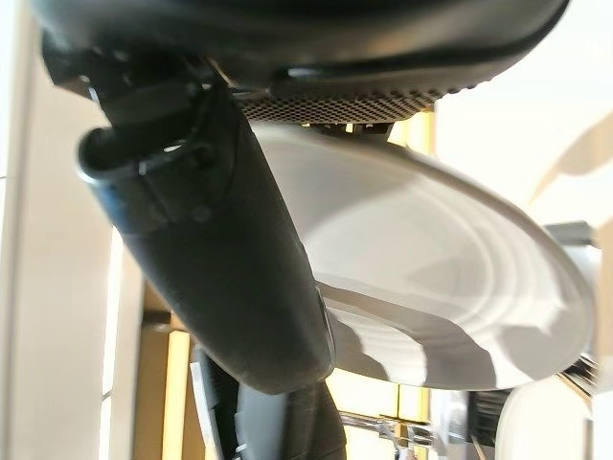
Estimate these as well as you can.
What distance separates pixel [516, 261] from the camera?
11.1 cm
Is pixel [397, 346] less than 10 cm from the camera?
No
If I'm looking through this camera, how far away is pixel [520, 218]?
9.6 cm
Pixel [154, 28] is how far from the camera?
4.1 cm
